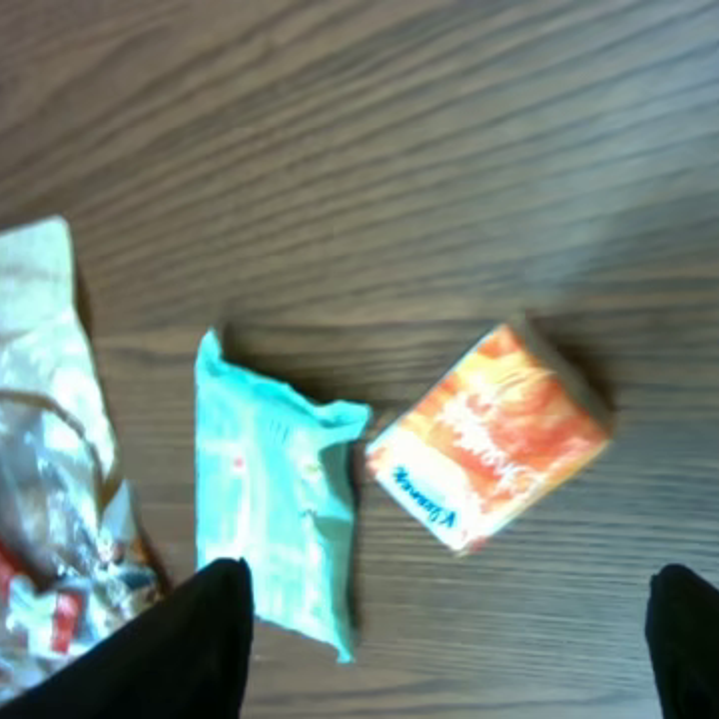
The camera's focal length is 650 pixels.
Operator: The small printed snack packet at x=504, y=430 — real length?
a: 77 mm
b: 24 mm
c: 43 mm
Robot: a
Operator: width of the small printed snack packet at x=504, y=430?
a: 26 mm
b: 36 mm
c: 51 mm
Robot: c
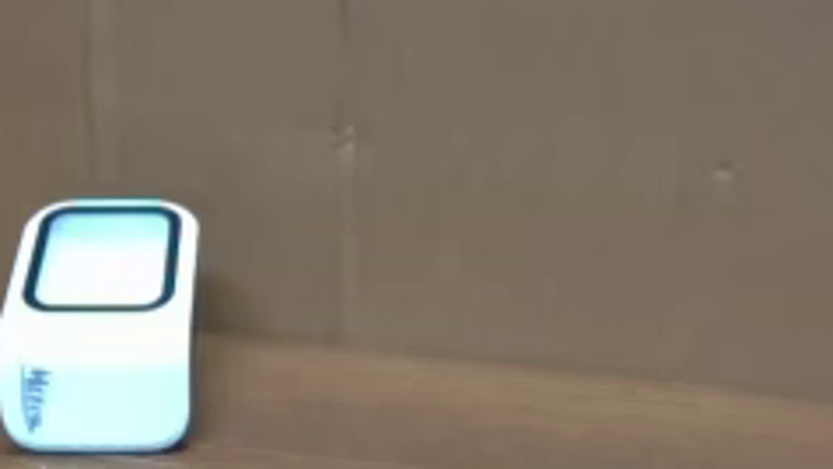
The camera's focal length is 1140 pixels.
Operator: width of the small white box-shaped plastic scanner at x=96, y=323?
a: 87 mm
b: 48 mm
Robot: a
